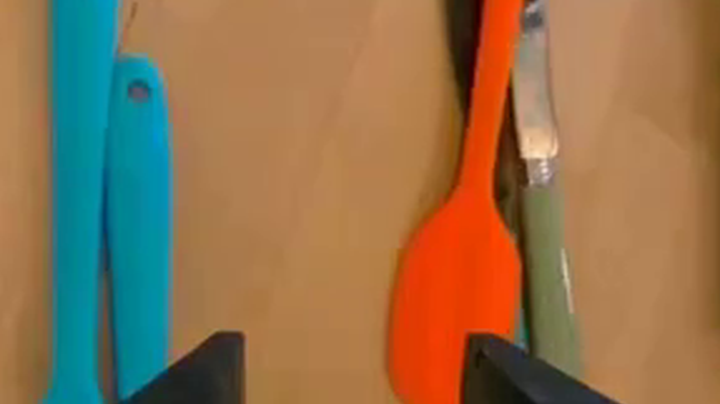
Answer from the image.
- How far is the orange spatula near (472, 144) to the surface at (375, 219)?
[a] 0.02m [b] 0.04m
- [b]
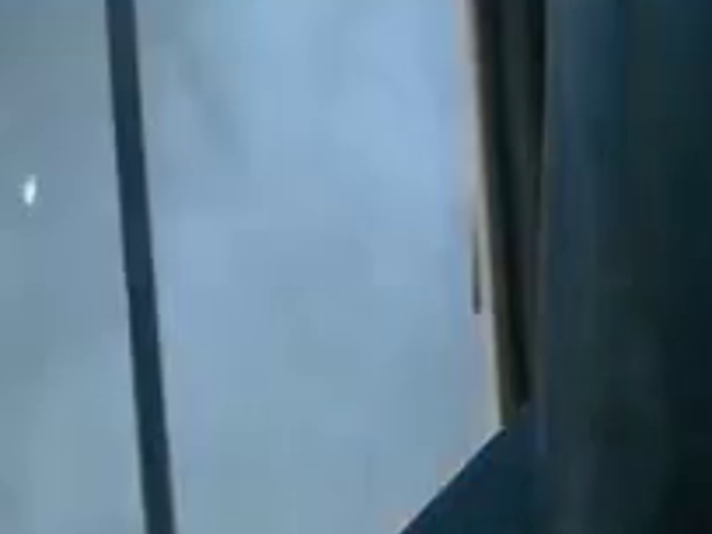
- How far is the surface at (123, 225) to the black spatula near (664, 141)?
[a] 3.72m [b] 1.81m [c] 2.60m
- [b]
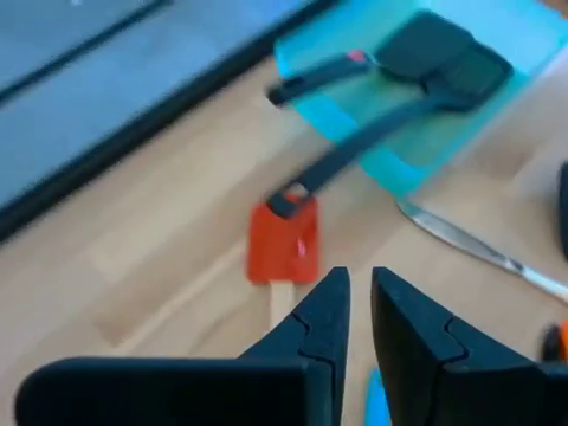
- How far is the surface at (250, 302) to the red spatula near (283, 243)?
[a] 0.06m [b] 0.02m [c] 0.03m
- [a]
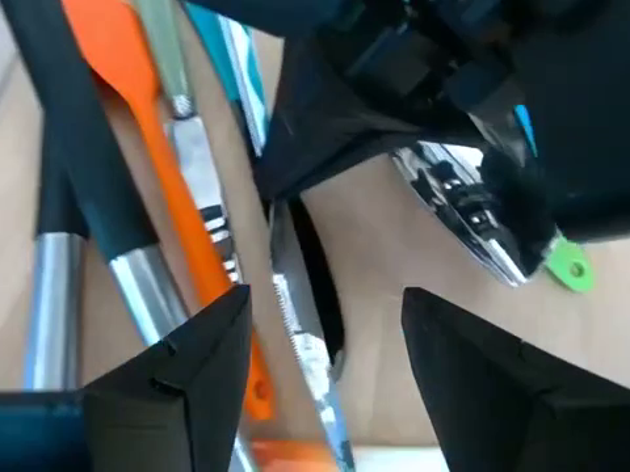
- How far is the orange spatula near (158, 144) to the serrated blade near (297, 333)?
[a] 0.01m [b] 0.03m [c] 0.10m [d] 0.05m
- [c]
